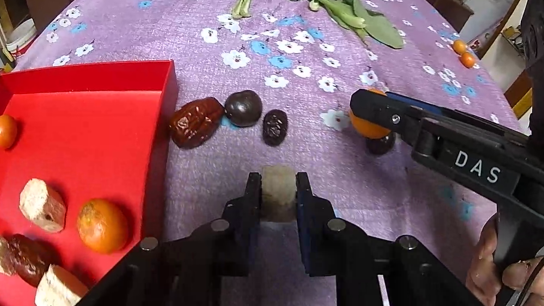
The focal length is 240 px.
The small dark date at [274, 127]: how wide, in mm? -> 18 mm
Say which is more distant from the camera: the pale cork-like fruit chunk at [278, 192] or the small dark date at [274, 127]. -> the small dark date
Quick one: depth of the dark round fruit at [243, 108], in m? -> 0.164 m
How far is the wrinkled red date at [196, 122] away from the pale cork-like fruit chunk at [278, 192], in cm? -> 7.6 cm
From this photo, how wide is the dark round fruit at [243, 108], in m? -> 0.027 m
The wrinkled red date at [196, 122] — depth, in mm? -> 149 mm
